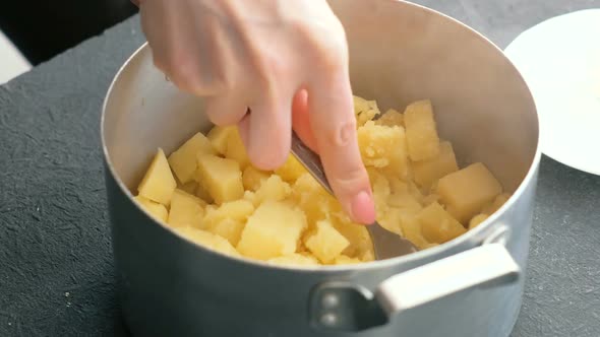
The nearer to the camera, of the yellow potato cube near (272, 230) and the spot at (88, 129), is the yellow potato cube near (272, 230).
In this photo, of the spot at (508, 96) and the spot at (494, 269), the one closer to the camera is the spot at (494, 269).
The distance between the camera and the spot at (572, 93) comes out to 0.775 m.
